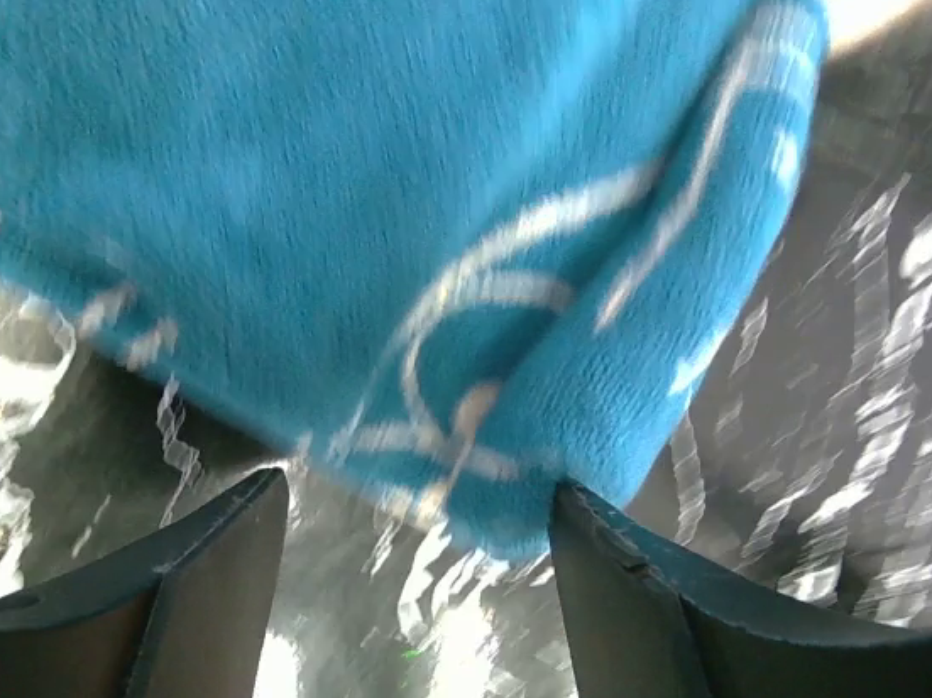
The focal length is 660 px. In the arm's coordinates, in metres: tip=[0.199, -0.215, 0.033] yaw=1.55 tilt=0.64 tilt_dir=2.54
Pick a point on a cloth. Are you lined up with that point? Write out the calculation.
Cloth: at (442, 244)
Where the gripper would land if lowered vertically: (401, 479)
Offset right in the image: about 0.007 m
Offset up in the image: about 0.055 m
Image right, in the arm's axes = (cos(yaw), sin(yaw)) = (cos(1.55), sin(1.55)) = (0.021, 1.000)
Image up, in the arm's axes = (-sin(yaw), cos(yaw)) = (-1.000, 0.021)
Move = offset right * image right + offset up * image up = 0.007 * (0.021, 1.000) + 0.055 * (-1.000, 0.021) = (-0.055, 0.008) m
Target = tip + move = (0.199, -0.215) + (-0.055, 0.008) = (0.144, -0.207) m
Length of the move = sqrt((-0.055)^2 + 0.008^2) = 0.056 m
Lined up (within 0.02 m)? 0.056 >= 0.02, so no
